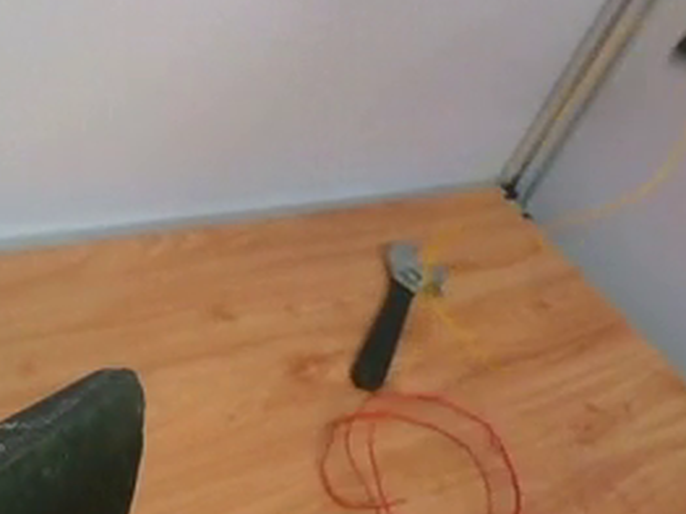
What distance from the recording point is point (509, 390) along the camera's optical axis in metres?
0.787

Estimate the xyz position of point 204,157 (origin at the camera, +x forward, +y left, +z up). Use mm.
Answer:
(786, 103, 75)

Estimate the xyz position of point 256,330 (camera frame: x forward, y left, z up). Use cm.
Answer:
(72.5, 5.9, -5.1)

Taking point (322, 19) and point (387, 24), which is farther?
point (387, 24)

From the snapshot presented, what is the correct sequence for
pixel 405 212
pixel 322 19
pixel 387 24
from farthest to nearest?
pixel 405 212, pixel 387 24, pixel 322 19

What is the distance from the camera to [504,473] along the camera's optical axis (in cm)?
71.2

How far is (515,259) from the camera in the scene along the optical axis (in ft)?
3.104

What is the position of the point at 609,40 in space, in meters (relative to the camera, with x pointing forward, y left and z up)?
(0.987, -0.262, 0.213)

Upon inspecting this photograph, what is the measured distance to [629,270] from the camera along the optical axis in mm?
1016

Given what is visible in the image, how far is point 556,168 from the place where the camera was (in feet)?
3.494

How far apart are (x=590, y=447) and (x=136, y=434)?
67.2 centimetres

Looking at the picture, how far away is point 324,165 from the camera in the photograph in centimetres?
88.7

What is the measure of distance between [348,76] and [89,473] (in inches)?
28.03

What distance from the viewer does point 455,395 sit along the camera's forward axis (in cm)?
75.9

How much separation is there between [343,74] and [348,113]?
0.159 feet

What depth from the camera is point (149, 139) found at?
0.738m

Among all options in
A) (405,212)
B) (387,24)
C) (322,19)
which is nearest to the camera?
(322,19)

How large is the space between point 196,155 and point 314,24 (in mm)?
131

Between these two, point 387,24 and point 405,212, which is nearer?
point 387,24

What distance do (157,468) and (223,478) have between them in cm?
3.9

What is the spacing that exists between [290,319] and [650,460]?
30.8 centimetres

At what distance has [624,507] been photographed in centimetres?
73.6
